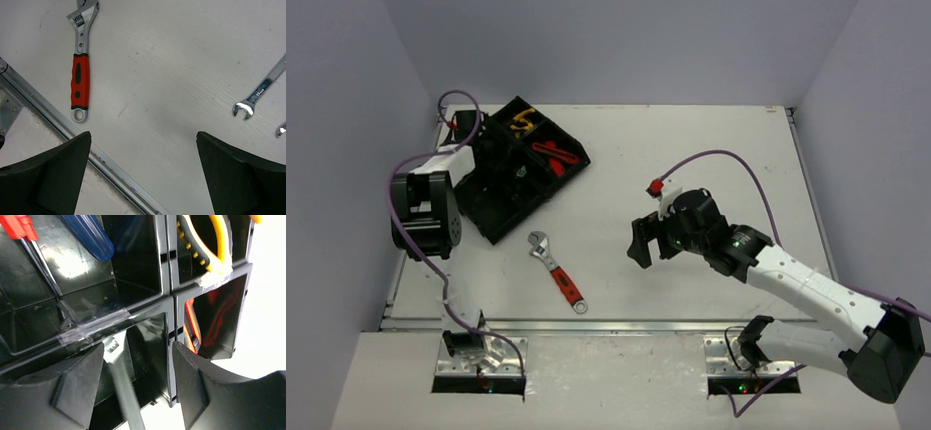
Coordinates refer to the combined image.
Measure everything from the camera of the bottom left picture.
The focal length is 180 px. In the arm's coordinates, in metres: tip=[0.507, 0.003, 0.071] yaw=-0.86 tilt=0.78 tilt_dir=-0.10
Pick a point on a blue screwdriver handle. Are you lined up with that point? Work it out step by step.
Blue screwdriver handle: pixel (90, 237)
Going straight down, the gripper lands at: (106, 322)
Gap right in the image ≈ -0.015 m
Gap up in the image ≈ 0.085 m
Image right, in the arm's axes = (cos(yaw), sin(yaw)) = (cos(-0.86), sin(-0.86)) = (0.652, -0.758)
Image up, in the arm's axes = (-sin(yaw), cos(yaw)) = (0.758, 0.652)
Move = gap right · image right + gap up · image up = -0.015 · (0.652, -0.758) + 0.085 · (0.758, 0.652) = (0.055, 0.067) m
Target = tip + move = (0.507, 0.003) + (0.055, 0.067) = (0.562, 0.070) m
Length of the move = √(0.055² + 0.067²) = 0.087 m
Lined up (within 0.02 m)? 0.087 ≥ 0.02, so no
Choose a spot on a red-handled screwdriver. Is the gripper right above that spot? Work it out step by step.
Red-handled screwdriver: pixel (19, 226)
Going straight down, the gripper lands at: (106, 322)
Gap right in the image ≈ -0.063 m
Gap up in the image ≈ 0.089 m
Image right, in the arm's axes = (cos(yaw), sin(yaw)) = (cos(-0.86), sin(-0.86)) = (0.652, -0.758)
Image up, in the arm's axes = (-sin(yaw), cos(yaw)) = (0.758, 0.652)
Move = gap right · image right + gap up · image up = -0.063 · (0.652, -0.758) + 0.089 · (0.758, 0.652) = (0.026, 0.106) m
Target = tip + move = (0.507, 0.003) + (0.026, 0.106) = (0.533, 0.109) m
Length of the move = √(0.026² + 0.106²) = 0.109 m
Lined up (within 0.02 m)? 0.109 ≥ 0.02, so no
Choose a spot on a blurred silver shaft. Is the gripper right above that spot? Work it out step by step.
Blurred silver shaft: pixel (128, 398)
Going straight down, the gripper lands at: (106, 322)
Gap right in the image ≈ 0.006 m
Gap up in the image ≈ -0.090 m
Image right, in the arm's axes = (cos(yaw), sin(yaw)) = (cos(-0.86), sin(-0.86)) = (0.652, -0.758)
Image up, in the arm's axes = (-sin(yaw), cos(yaw)) = (0.758, 0.652)
Move = gap right · image right + gap up · image up = 0.006 · (0.652, -0.758) + (-0.090) · (0.758, 0.652) = (-0.064, -0.063) m
Target = tip + move = (0.507, 0.003) + (-0.064, -0.063) = (0.443, -0.060) m
Length of the move = √((-0.064)² + (-0.063)²) = 0.090 m
Lined up (within 0.02 m)? 0.090 ≥ 0.02, so no
